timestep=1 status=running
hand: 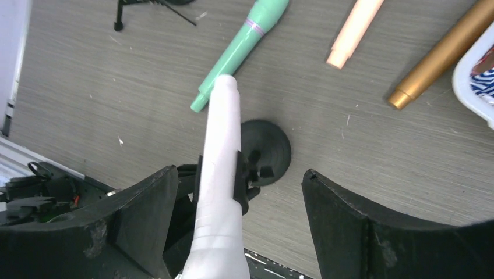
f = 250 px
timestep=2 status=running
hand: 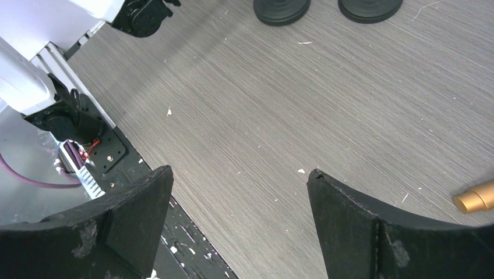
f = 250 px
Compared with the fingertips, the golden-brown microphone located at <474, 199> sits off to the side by 302 mm to the right.
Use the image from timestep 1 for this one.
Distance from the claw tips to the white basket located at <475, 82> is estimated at 301 mm.
